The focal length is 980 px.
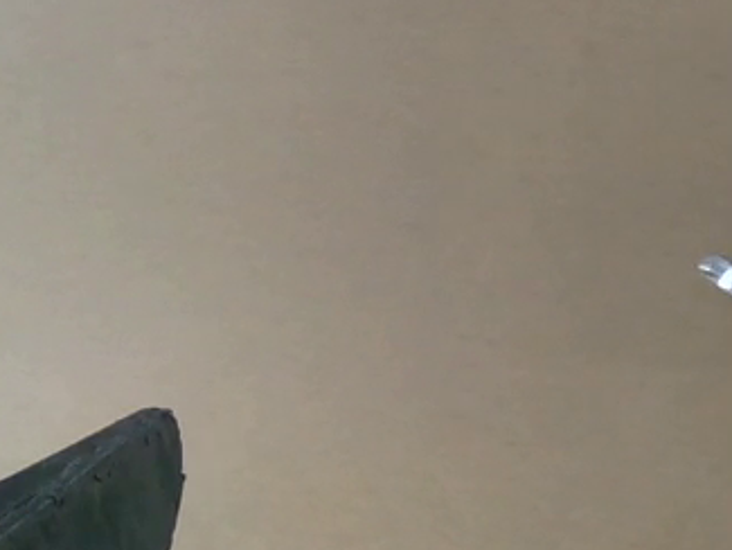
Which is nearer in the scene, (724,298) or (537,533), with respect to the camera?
(724,298)

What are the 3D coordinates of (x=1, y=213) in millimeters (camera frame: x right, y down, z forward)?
(-114, -20, 323)

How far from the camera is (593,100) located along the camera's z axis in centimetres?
27.4

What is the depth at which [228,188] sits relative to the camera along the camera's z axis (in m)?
0.304

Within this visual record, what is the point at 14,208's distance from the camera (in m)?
0.321

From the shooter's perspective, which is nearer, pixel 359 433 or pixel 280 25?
pixel 280 25

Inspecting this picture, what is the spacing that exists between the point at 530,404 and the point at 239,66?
13.5 centimetres

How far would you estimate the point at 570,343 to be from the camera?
29.6 centimetres

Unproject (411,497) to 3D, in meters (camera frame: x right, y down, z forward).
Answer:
(0.016, 0.072, 0.322)

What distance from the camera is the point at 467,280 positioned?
297mm

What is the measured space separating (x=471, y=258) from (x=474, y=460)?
0.068 meters

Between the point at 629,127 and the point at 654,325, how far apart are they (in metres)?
0.061

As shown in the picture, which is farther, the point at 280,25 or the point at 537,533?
the point at 537,533

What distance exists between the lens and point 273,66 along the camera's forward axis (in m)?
0.290

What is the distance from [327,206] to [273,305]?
0.037 metres

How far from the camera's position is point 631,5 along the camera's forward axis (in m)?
0.265

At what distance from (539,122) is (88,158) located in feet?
0.455

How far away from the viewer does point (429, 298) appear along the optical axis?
30.1 centimetres

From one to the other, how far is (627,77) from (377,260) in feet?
0.302

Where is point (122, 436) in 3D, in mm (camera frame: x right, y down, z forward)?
(-30, 20, 129)

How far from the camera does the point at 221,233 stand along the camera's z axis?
12.17 inches
